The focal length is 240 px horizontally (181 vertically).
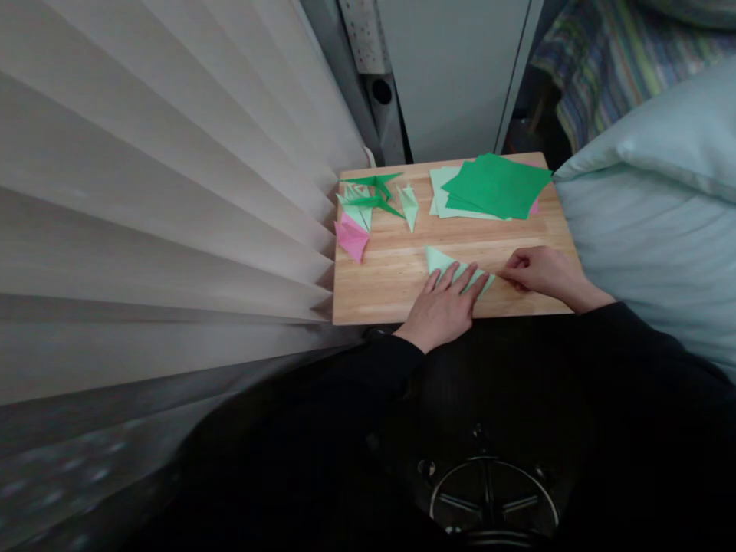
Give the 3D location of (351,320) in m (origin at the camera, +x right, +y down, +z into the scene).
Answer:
(-0.024, 0.095, 0.405)

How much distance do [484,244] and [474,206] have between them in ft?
0.322

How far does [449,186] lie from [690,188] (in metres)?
0.336

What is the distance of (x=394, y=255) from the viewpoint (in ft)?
1.371

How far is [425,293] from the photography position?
355mm

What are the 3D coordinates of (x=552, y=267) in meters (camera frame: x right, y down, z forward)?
(0.213, -0.013, 0.244)

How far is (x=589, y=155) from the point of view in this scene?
0.307m

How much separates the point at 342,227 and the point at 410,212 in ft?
0.405

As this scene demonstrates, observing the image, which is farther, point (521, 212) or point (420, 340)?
point (521, 212)

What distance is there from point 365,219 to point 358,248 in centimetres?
8.3

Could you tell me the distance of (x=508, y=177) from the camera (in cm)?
40.6

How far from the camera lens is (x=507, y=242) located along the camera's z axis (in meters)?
0.365

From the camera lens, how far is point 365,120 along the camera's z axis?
2.377 ft

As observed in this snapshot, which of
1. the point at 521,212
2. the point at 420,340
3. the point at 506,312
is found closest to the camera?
the point at 420,340

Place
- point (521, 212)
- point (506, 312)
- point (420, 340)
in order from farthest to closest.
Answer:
point (521, 212), point (506, 312), point (420, 340)

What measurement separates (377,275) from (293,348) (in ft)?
0.626

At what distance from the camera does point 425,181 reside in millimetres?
456

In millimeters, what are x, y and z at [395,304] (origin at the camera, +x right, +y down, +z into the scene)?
(44, 61, 388)

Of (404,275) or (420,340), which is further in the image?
(404,275)

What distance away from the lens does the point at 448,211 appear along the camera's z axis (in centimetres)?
41.6

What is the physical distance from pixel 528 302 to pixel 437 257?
16.9 centimetres

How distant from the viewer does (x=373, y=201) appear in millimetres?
448
